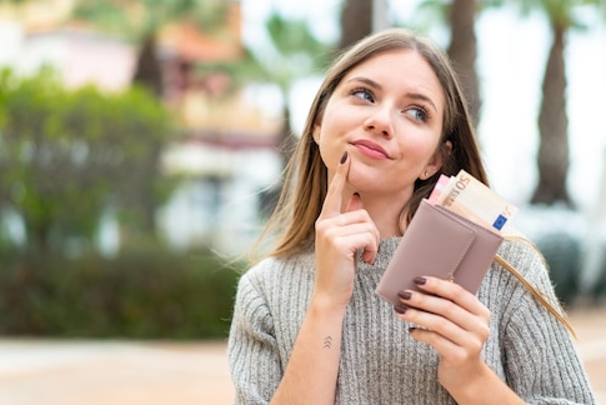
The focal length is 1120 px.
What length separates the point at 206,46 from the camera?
42.2 m

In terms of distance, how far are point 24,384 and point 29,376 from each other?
0.41 meters

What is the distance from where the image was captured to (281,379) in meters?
2.08

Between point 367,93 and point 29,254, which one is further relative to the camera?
point 29,254

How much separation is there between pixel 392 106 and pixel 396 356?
0.46 metres

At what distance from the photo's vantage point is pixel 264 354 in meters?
2.12

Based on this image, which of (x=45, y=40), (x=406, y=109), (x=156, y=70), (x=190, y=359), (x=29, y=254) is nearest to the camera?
(x=406, y=109)

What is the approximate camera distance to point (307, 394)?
1952 mm

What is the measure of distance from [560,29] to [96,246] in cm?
1384

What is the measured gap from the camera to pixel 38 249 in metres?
13.1

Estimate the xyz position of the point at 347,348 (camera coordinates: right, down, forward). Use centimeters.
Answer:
(8, 27, 205)

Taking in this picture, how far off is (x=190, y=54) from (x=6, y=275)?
28988 mm

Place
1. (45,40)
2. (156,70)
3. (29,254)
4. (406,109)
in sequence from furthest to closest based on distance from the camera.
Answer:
(45,40) > (156,70) > (29,254) > (406,109)

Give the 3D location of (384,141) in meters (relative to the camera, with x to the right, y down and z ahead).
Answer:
(0.15, -0.11, 2.04)

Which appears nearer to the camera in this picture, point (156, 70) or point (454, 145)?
point (454, 145)

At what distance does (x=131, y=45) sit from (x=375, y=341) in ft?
90.2

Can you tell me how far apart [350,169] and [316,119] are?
0.91 ft

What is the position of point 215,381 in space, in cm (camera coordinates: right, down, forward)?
(-73, 149, 926)

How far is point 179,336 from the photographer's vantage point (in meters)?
12.4

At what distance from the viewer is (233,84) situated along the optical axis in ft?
117

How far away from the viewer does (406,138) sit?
206 centimetres

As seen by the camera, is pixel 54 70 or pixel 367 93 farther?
pixel 54 70

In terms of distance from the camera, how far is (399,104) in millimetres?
2088
